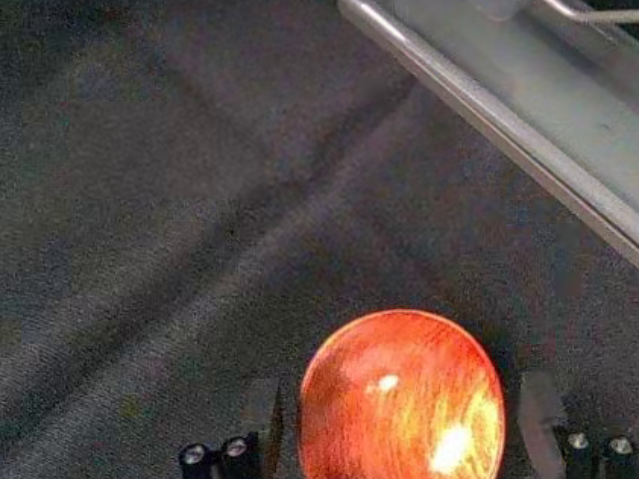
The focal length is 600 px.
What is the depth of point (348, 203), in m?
0.23
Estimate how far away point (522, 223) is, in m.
0.22
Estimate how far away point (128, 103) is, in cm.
24.3
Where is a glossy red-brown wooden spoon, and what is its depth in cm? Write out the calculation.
Location: (402, 423)
Endpoints: (300, 423), (503, 409)
Apparent span = sqrt((503 - 300)**2 + (423 - 409)**2) = 203 px
True span ~ 6.0 cm
Distance from the camera = focal length * true span / apparent span = 600 * 6.0 / 203 = 17.7 cm
